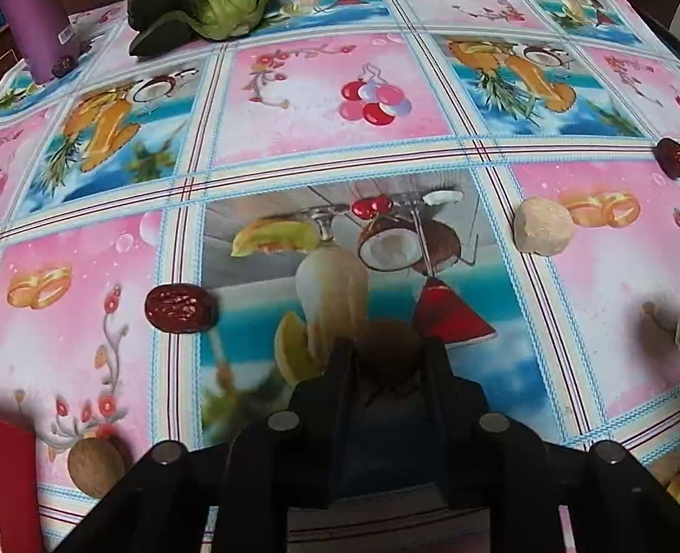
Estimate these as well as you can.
Point (x=556, y=313) is how far from the camera? (in centimeters) Digits only.
Answer: 13.4
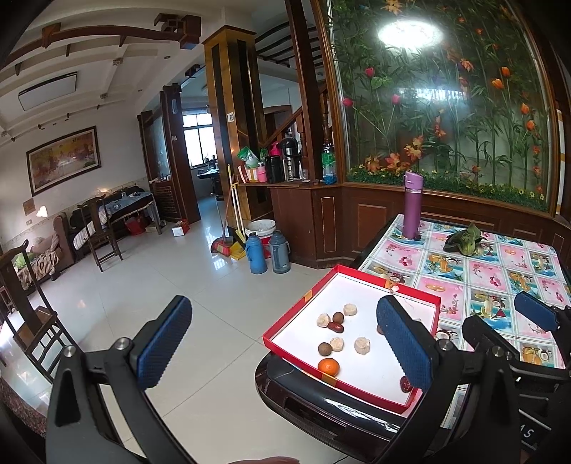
Point (x=368, y=117) is how far from the camera? (in centimeters) Digits only.
Answer: 134.9
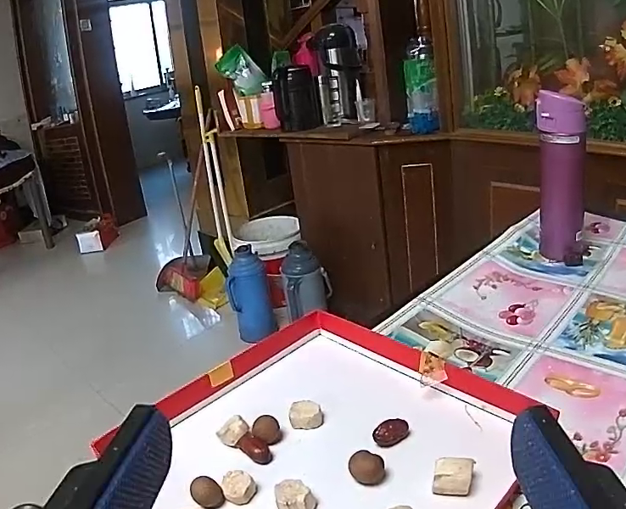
Point (x=237, y=487) is how far from the camera? (in centimeters) Digits only.
Answer: 33.7
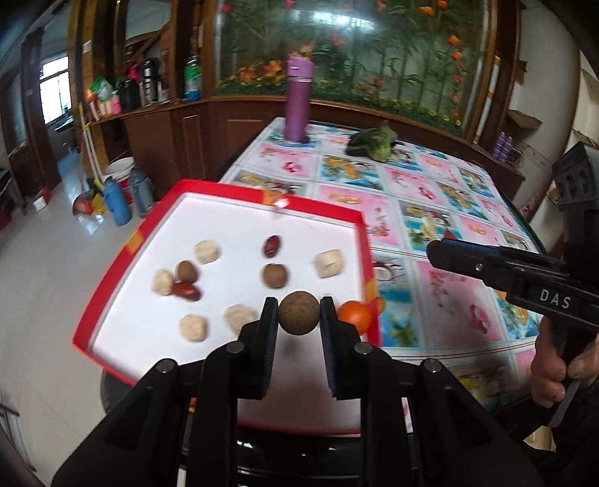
Point (x=188, y=135) is how far from the camera? (in centimeters) Digits only.
Answer: 124.4
